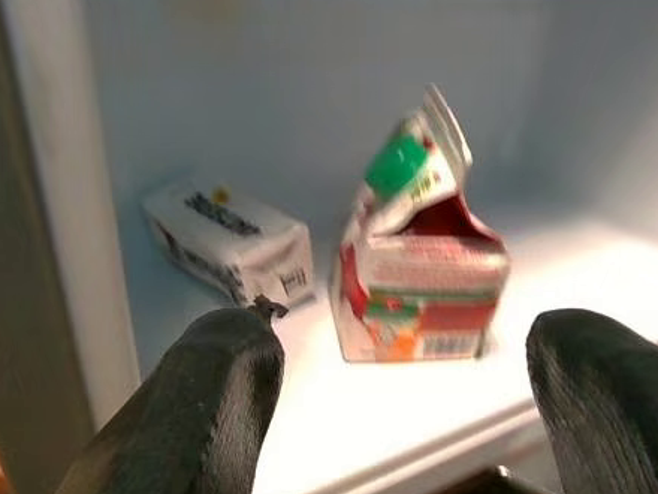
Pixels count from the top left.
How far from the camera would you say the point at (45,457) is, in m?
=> The point at (45,457) sits about 0.154 m away.
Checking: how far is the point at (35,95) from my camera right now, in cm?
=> Maybe 11.9 cm.
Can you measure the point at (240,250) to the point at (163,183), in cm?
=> Approximately 8.1 cm.
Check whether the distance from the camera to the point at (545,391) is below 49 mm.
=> No.
